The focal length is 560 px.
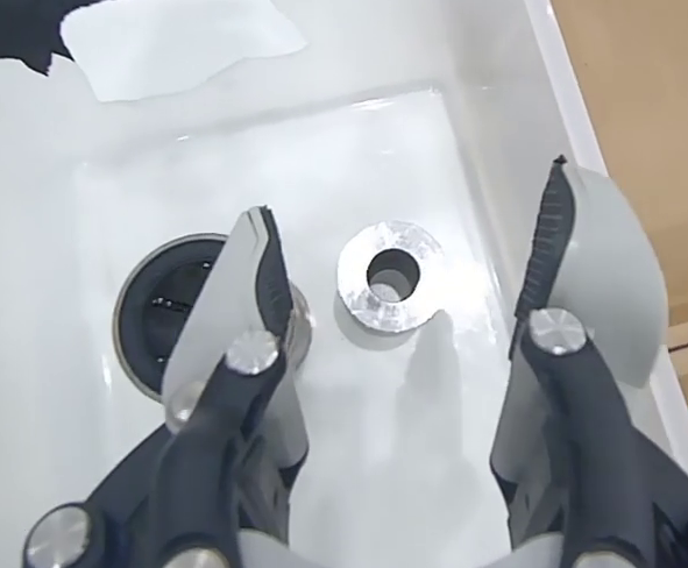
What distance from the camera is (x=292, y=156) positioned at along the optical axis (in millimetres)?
249

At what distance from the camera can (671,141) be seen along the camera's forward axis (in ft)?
0.780

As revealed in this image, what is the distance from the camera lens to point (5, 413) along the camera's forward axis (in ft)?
0.716

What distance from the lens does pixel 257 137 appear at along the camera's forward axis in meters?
0.251

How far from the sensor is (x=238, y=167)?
0.821 feet

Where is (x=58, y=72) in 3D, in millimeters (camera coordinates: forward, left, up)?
(192, 97, 71)

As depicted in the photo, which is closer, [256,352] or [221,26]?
[256,352]

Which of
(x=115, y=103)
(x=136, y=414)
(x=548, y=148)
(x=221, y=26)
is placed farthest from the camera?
(x=136, y=414)

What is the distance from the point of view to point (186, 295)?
18.5 cm

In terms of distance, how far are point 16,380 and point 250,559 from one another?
7.82 inches

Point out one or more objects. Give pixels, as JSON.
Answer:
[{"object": "silver flanged bushing", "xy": [392, 291]}, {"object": "black bearing ring", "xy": [151, 316]}]

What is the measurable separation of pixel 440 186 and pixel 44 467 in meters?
0.189

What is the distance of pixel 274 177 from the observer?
0.816 ft

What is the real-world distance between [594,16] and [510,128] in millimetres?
114

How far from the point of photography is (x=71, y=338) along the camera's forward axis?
0.800 feet

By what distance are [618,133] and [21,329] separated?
268 mm

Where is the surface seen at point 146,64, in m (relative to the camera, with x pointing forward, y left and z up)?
(0.197, 0.071, 0.077)

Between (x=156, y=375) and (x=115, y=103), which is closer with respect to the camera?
(x=156, y=375)
